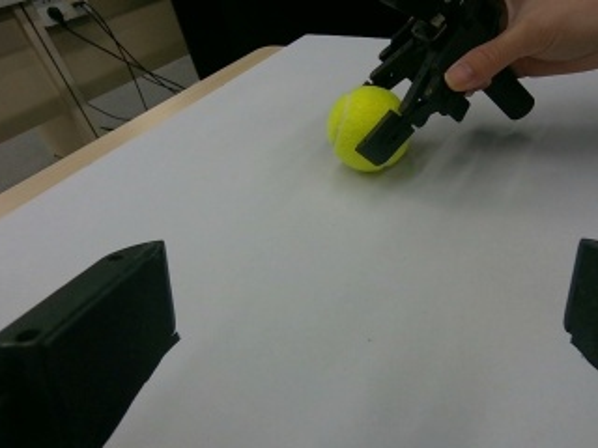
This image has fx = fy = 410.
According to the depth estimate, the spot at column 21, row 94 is 1.541 m from the camera.
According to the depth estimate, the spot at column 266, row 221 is 0.323 m from the camera.
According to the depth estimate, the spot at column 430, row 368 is 0.203 m from the camera.
